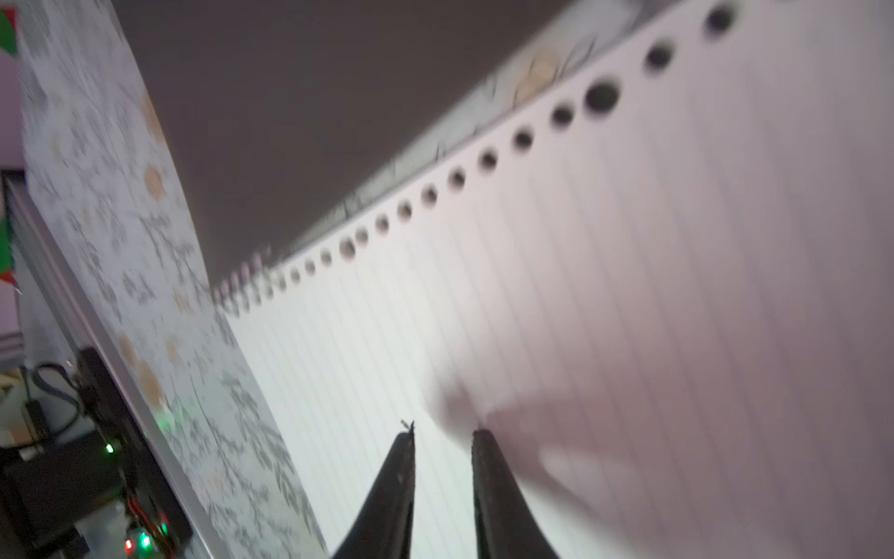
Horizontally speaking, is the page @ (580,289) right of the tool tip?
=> Yes
